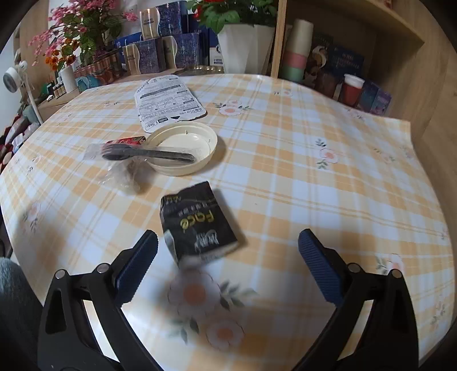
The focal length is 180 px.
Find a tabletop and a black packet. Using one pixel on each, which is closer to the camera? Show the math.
Tabletop: at (314, 177), depth ≈ 19.2 cm
Black packet: at (197, 225), depth ≈ 12.7 cm
Depths: 12.7 < 19.2
Closer: black packet
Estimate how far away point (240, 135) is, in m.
0.237
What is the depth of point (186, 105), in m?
0.284
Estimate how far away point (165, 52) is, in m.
0.570
